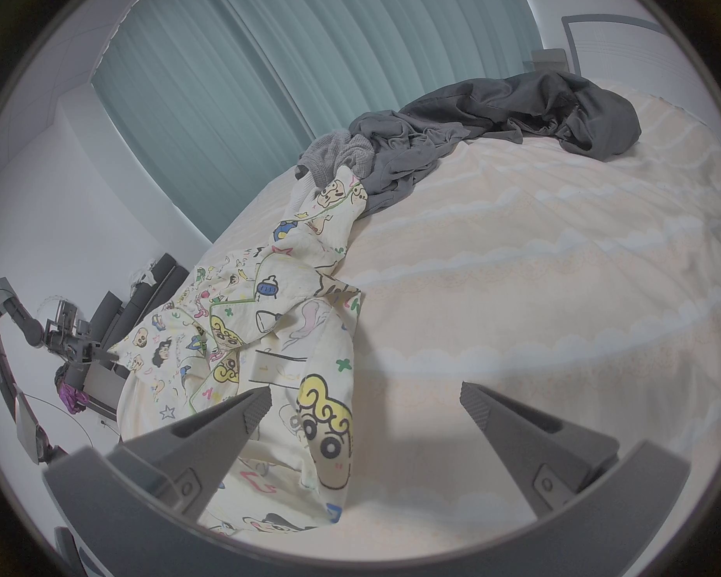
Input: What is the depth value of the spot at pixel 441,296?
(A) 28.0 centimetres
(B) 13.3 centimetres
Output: (B)
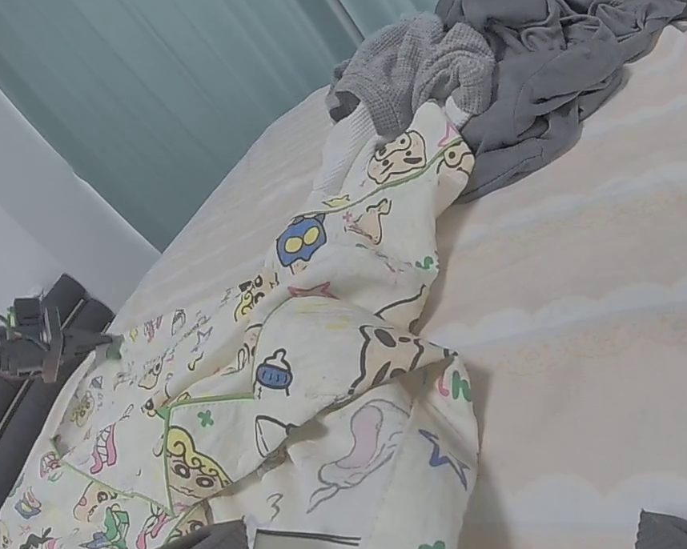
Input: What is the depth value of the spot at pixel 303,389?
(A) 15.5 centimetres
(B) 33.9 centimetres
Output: (A)
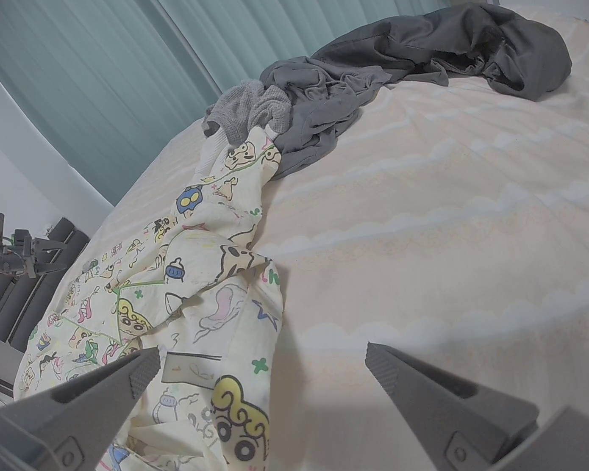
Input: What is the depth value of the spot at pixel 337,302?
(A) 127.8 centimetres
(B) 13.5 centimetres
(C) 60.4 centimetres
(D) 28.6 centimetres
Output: (B)
